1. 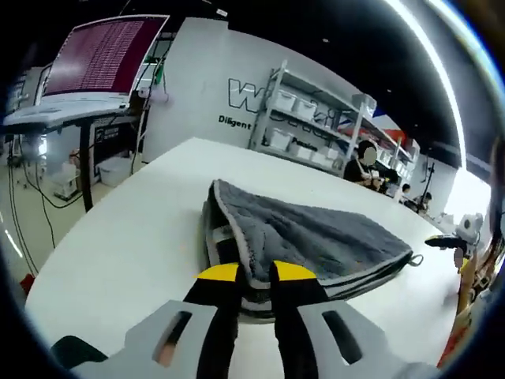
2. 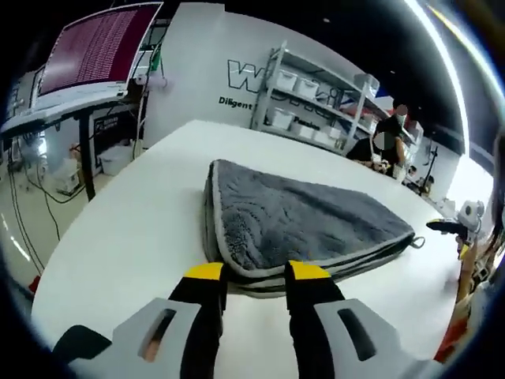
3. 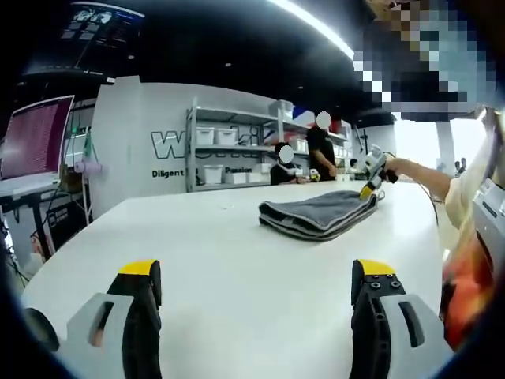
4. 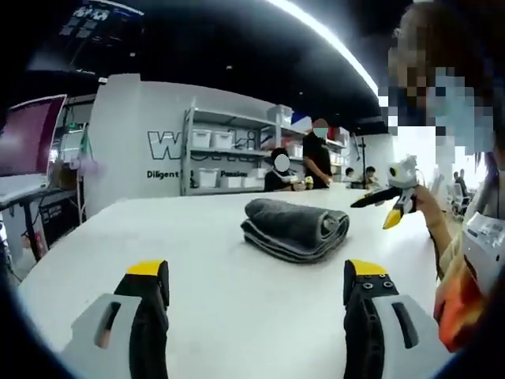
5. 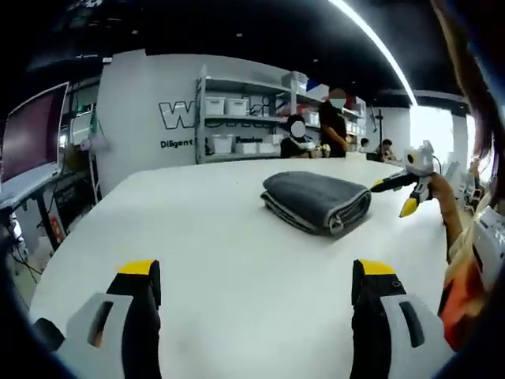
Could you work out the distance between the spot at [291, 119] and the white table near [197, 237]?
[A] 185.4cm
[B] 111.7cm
A

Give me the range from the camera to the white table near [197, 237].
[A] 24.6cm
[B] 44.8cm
A

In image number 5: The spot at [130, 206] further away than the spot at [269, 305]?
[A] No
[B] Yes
B

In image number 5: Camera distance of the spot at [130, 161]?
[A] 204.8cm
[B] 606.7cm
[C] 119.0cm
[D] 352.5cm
A

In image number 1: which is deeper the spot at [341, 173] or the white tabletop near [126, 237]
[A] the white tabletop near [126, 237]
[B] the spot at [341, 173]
B

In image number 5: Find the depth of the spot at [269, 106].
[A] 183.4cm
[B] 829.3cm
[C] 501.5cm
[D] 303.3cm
D

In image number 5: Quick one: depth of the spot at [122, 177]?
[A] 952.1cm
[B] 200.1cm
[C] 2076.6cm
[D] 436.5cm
B

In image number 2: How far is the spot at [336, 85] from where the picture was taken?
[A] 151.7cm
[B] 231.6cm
B

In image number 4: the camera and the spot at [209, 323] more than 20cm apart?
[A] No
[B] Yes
A

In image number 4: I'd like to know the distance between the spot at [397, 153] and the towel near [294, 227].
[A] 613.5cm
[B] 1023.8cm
A

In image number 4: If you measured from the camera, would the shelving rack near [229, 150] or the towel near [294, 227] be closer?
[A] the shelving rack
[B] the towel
B

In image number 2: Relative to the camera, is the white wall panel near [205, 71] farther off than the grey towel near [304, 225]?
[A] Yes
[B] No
A

